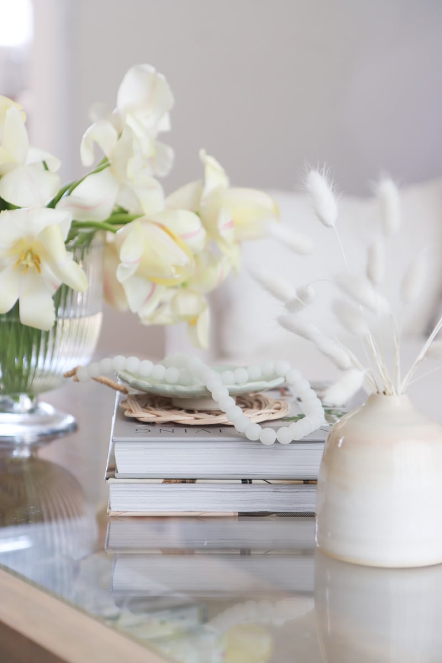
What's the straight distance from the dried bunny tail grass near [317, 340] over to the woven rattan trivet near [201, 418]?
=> 0.233 m.
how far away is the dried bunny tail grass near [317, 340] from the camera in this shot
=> 0.949 m.
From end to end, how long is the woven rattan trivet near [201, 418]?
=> 0.168 m.
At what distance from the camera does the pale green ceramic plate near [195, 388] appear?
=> 1.152 m.
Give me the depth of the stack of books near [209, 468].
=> 1.090 m.
